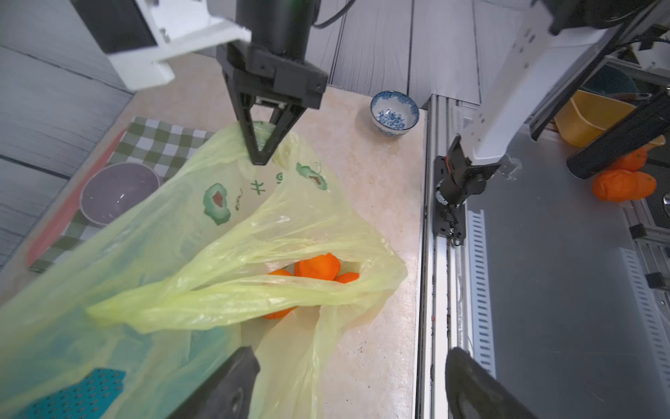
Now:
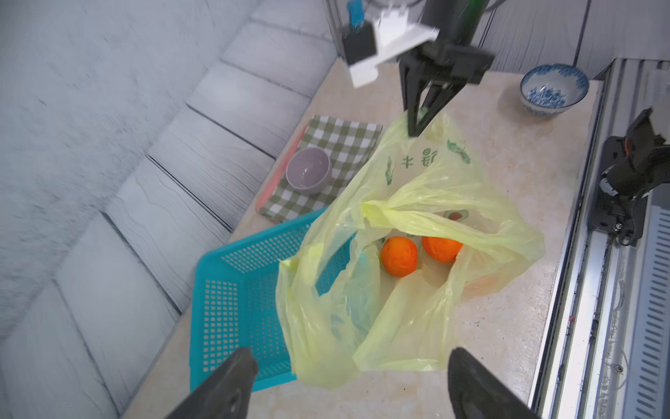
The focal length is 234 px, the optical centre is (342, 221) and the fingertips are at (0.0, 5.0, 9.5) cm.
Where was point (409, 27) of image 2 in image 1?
[214, 20]
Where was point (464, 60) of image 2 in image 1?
[287, 74]
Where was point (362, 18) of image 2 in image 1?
out of view
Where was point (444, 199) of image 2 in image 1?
[287, 250]
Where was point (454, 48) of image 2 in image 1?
[269, 57]
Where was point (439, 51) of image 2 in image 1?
[249, 58]
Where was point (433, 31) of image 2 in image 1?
[243, 31]
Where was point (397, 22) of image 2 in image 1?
[193, 9]
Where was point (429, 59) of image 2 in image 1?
[244, 67]
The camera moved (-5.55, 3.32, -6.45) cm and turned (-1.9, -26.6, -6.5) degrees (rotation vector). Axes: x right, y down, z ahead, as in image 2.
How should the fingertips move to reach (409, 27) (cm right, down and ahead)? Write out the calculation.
In image 1: (214, 20)
Lens distortion: small
Corrected for the turn = (214, 20) rotated by (1.9, 26.6, 6.5) degrees = (353, 22)
Parallax in x = 353 − 409 = -56 px
Pixels from centre = 353 − 342 = 11 px
Depth = (focal length × move right − pixels from centre × move ahead) / parallax = (234 × (-5.55) − 11 × (-6.45)) / (-56) = (-1298.7 − (-70.95)) / (-56) = -1227.75 / (-56) = 21.9 cm
Right of the camera ≈ 6.3 cm
Down from the camera ≈ -17.1 cm
From the fingertips = (right, down, depth) − fingertips = (6.3, -17.1, 21.9) − (0.0, 5.0, 9.5) = (6.3, -22.1, 12.4) cm
Would closing now pinch that exact spot? no
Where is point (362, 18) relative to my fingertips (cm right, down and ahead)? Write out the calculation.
In image 1: out of view, so can't triangulate
Depth ≈ 21.1 cm
Right of the camera ≈ 1.7 cm
Down from the camera ≈ -17.2 cm
From the fingertips = (right, down, depth) − fingertips = (1.7, -17.2, 21.1) − (0.0, 5.0, 9.5) = (1.7, -22.2, 11.6) cm
Would closing now pinch that exact spot? no
